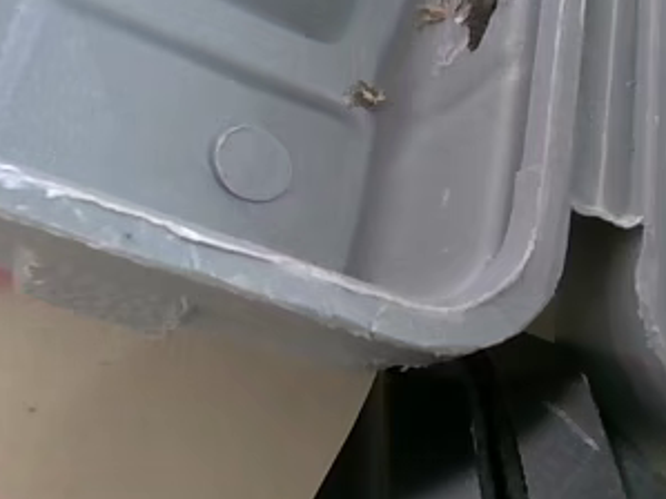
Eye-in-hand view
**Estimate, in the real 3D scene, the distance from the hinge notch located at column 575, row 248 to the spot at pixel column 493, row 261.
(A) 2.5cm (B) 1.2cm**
(B) 1.2cm

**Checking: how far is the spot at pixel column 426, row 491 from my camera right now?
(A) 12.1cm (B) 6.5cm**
(B) 6.5cm

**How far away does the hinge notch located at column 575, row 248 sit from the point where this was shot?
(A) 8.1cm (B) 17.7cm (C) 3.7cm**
(A) 8.1cm

